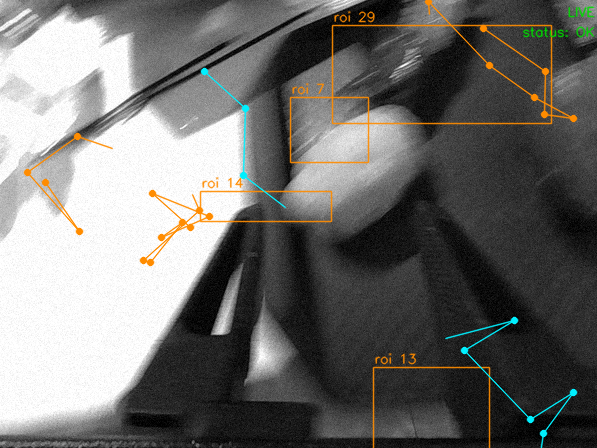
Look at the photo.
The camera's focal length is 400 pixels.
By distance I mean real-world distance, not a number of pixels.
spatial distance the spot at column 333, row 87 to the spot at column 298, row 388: 25.7 centimeters.
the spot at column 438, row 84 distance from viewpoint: 32.8 centimeters.
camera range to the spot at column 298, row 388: 28.0 centimeters.
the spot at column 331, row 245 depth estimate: 30.6 centimeters.
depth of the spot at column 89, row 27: 49.0 centimeters.
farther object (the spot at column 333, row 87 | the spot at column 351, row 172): The spot at column 333, row 87.
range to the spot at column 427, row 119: 32.2 centimeters.
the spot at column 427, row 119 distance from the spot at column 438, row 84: 3.4 centimeters.
